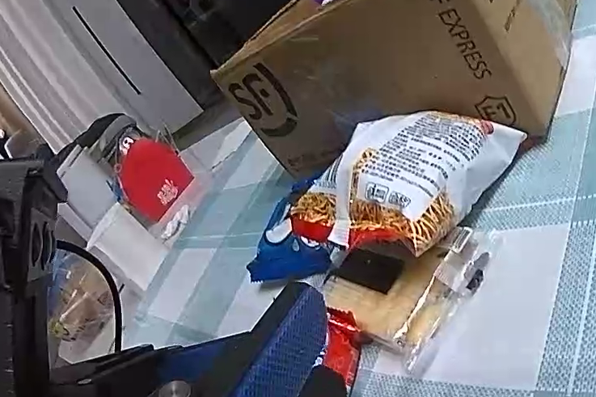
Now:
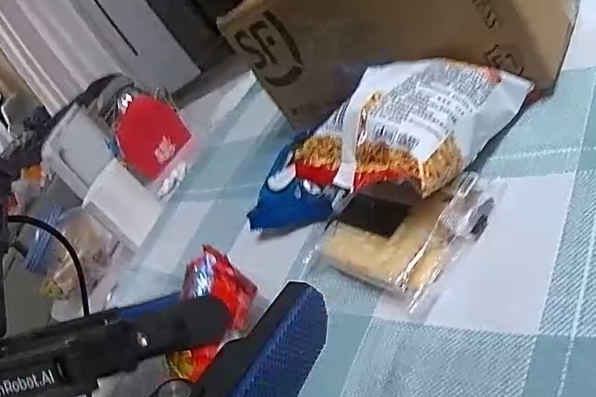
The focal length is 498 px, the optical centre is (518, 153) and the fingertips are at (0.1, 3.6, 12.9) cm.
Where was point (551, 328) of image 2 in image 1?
[547, 384]
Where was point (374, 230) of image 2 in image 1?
[370, 286]
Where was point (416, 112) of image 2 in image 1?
[407, 169]
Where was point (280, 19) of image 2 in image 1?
[272, 71]
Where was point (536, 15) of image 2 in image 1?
[526, 63]
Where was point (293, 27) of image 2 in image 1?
[285, 80]
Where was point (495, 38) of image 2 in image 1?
[485, 89]
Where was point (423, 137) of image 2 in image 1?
[414, 196]
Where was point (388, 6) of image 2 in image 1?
[378, 57]
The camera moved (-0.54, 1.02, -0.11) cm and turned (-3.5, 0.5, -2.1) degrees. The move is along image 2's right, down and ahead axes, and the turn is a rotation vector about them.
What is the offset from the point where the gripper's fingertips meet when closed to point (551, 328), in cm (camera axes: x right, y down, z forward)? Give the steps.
Same point in image 1: (547, 384)
Lens distortion: too large to triangulate
Depth ~ 17.5 cm
Right of the camera ~ 1.2 cm
Down from the camera ~ 6.4 cm
From the fingertips = (right, down, depth) - fingertips = (1.2, 6.4, 17.5) - (0.1, 3.6, 12.9) = (1.1, 2.8, 4.6) cm
Between the fingers? no
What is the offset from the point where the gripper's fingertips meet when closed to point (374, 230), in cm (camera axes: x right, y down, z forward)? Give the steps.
Same point in image 1: (370, 286)
Lens distortion: too large to triangulate
Depth ~ 22.8 cm
Right of the camera ~ -6.9 cm
Down from the camera ~ 3.7 cm
From the fingertips = (right, down, depth) - fingertips = (-6.9, 3.7, 22.8) - (0.1, 3.6, 12.9) = (-7.0, 0.1, 9.9) cm
Between the fingers? no
